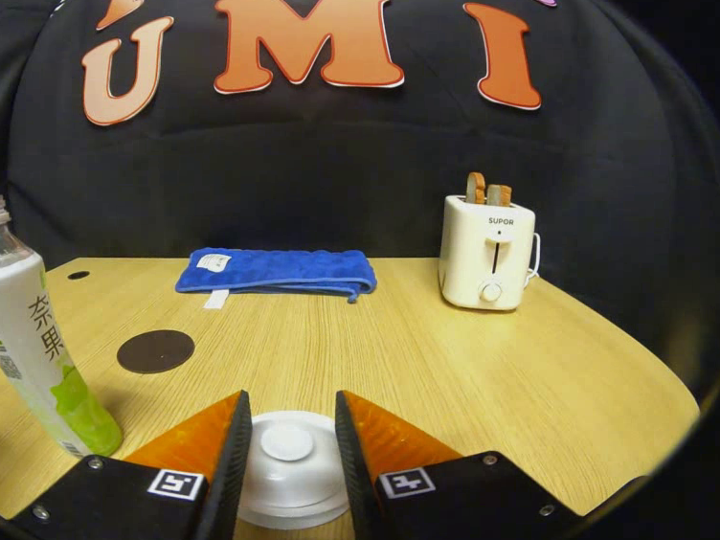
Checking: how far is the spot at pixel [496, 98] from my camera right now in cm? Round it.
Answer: 52
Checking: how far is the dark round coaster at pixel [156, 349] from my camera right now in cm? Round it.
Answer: 28
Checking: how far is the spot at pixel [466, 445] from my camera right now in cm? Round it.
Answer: 19
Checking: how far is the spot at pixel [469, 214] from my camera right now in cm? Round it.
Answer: 40
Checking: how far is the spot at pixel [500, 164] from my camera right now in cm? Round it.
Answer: 59
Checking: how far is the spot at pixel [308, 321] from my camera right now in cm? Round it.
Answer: 39
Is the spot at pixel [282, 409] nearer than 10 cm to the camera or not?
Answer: no
